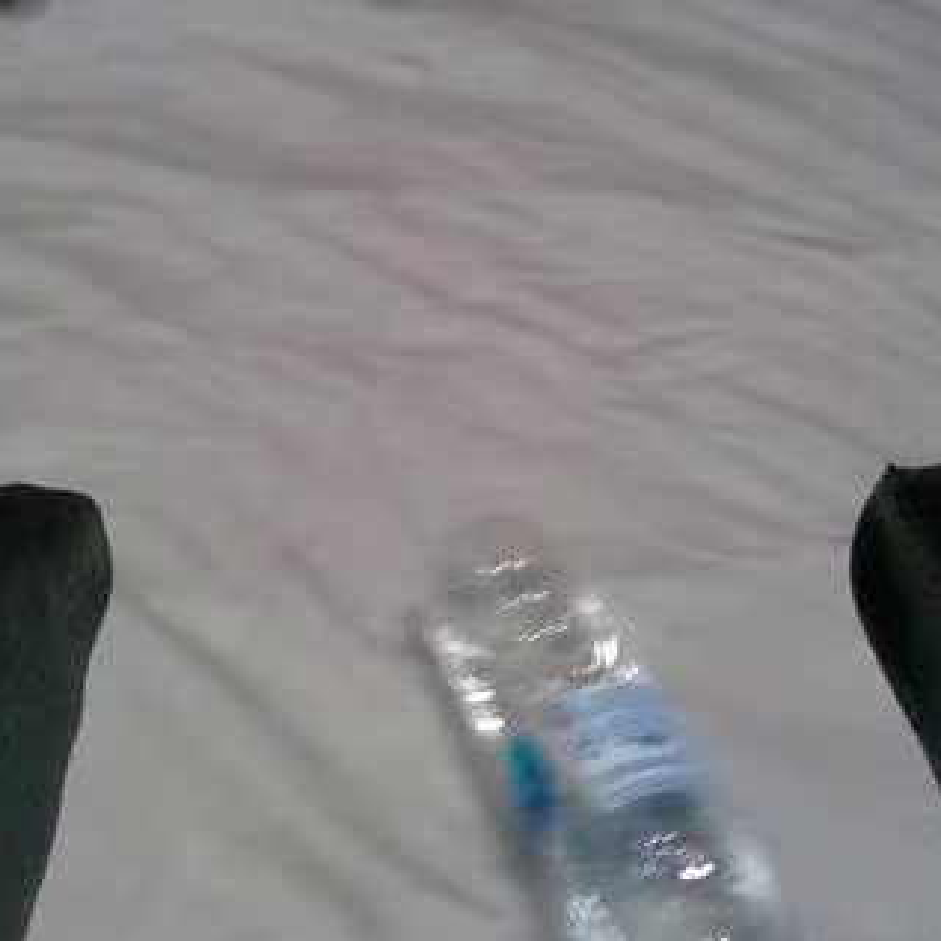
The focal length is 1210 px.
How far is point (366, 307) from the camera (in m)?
0.602
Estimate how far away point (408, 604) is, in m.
0.450
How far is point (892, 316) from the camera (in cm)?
59.7
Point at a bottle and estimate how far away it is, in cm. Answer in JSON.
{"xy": [621, 862], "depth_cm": 34.6}
